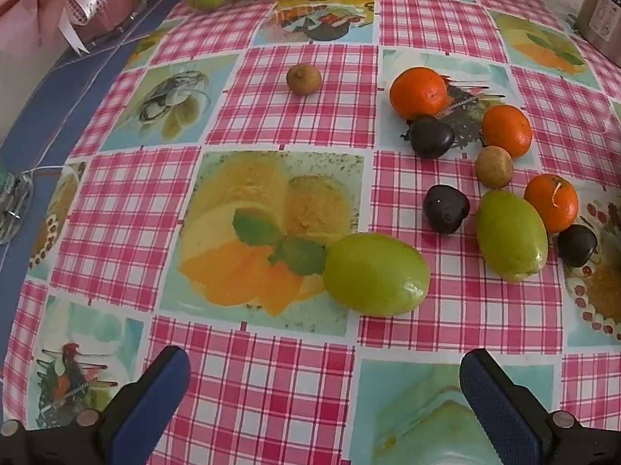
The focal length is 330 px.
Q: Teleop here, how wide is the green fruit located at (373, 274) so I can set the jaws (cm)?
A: 4.9
